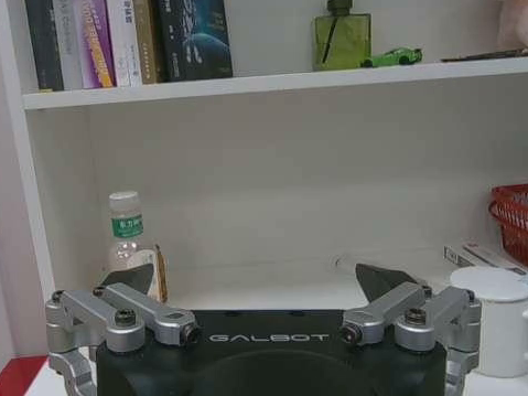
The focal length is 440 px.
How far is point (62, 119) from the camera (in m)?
0.640
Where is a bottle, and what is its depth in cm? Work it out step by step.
Pixel: (340, 33)
Edge pixels: (313, 33), (369, 33)
Apparent size = 369 - 313 = 56 px
True size ~ 9.0 cm
Depth = focal length * true size / apparent size = 440 * 9.0 / 56 = 70.7 cm
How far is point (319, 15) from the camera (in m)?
0.732
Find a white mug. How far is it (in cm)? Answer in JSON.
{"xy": [507, 353], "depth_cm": 46.5}
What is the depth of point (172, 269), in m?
0.818
